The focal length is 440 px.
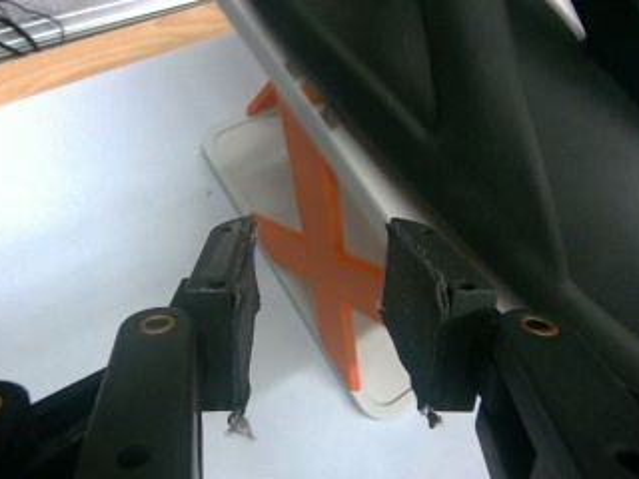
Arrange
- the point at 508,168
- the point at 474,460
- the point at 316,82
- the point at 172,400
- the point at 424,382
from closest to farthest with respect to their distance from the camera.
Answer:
the point at 172,400
the point at 424,382
the point at 508,168
the point at 316,82
the point at 474,460

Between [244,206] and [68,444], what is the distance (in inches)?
10.99

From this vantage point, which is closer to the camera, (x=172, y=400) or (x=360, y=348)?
(x=172, y=400)

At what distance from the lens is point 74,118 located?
13.04 inches

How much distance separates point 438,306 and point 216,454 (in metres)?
0.252

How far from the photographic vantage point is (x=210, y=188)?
33.9 cm

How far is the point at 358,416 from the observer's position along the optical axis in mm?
306

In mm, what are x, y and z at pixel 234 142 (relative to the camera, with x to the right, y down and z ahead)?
(-69, -78, 346)

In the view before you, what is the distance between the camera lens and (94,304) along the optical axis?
289mm

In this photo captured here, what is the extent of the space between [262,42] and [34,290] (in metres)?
0.235

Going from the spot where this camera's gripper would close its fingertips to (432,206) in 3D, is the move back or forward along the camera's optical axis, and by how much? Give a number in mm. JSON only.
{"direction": "forward", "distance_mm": 38}

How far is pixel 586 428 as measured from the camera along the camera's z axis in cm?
5.4

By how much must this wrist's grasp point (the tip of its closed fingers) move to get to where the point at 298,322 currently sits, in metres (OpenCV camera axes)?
(-0.015, 0.053, 0.204)

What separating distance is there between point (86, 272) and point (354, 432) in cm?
21.9

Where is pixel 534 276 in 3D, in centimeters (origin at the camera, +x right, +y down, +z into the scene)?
(6.8, 1.2, 14.4)

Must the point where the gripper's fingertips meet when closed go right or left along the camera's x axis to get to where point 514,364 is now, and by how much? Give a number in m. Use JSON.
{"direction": "right", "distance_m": 0.029}

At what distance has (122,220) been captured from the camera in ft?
1.027

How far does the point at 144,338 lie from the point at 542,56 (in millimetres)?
182

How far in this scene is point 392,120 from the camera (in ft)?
0.495

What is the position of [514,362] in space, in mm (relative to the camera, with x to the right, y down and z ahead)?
(29, 18, 67)

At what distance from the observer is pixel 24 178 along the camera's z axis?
30.5cm

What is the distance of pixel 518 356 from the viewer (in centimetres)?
6.6

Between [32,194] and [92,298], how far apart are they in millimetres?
93

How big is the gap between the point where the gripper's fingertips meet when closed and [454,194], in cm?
6.1

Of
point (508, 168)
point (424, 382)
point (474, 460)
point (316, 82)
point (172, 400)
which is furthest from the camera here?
point (474, 460)

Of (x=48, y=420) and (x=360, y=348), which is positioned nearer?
(x=48, y=420)
